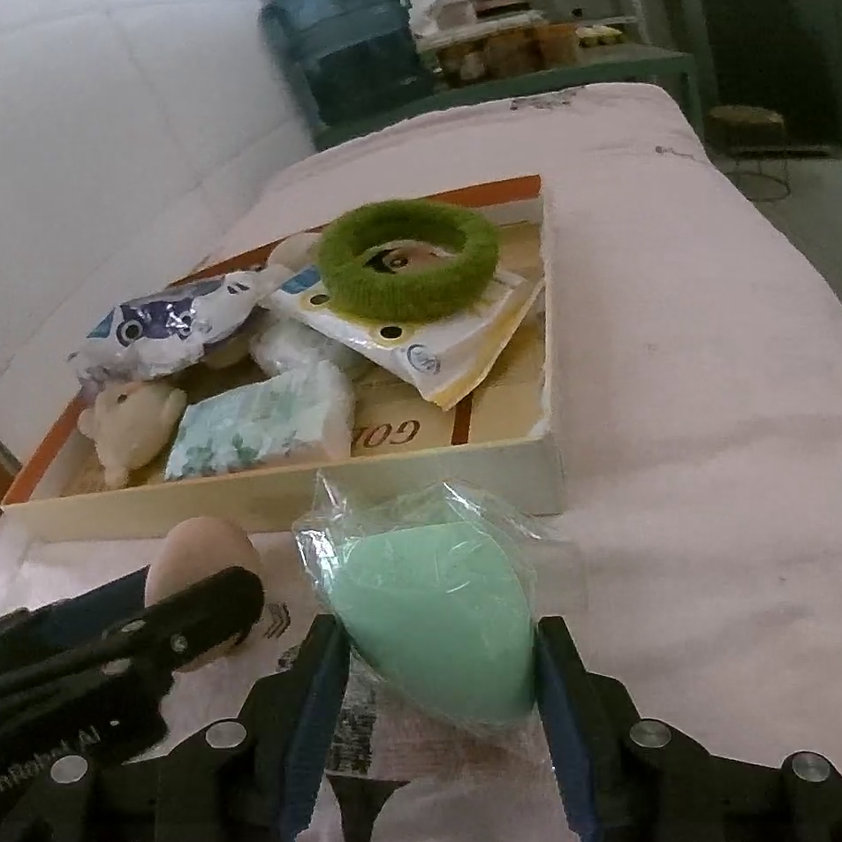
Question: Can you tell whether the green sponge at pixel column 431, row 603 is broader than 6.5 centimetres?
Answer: no

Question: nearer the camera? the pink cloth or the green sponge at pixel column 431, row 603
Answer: green sponge

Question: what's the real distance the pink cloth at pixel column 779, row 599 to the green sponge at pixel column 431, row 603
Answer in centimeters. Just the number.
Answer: 9.7

